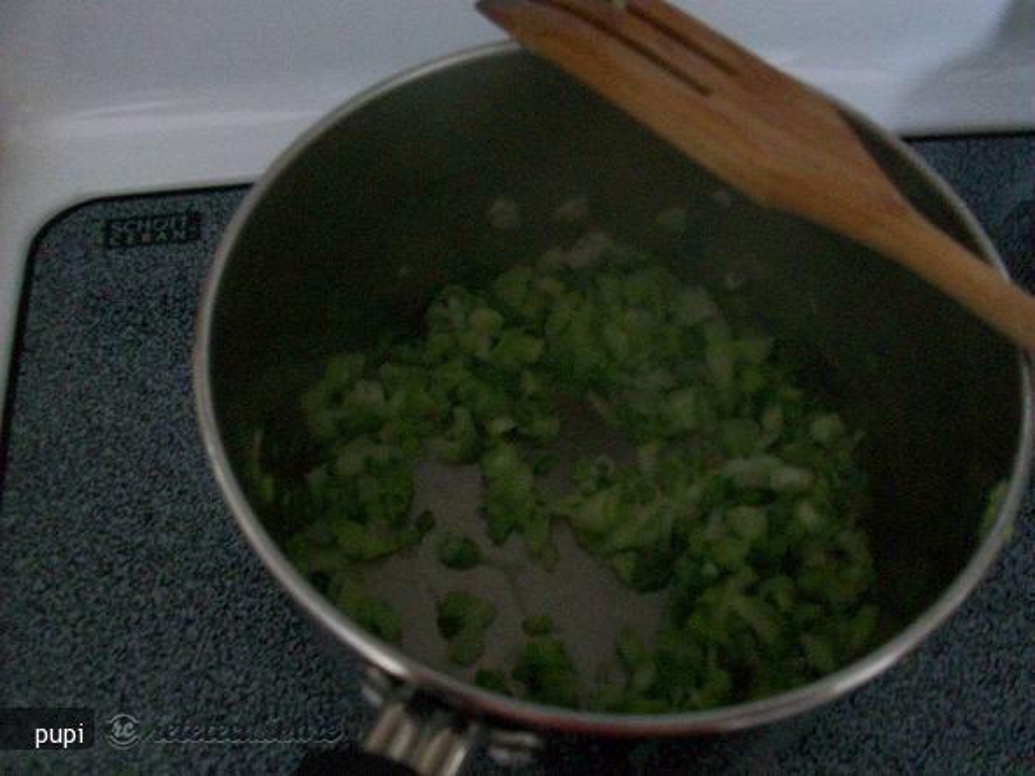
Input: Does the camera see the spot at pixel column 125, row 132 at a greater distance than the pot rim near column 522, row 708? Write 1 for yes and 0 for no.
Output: 1
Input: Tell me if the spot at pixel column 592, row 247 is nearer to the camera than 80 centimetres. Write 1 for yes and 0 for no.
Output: 1
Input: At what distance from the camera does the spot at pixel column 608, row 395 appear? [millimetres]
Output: 604 millimetres
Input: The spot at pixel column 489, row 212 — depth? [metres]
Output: 0.592 metres
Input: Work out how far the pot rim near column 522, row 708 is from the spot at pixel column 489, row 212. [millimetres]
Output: 219 millimetres
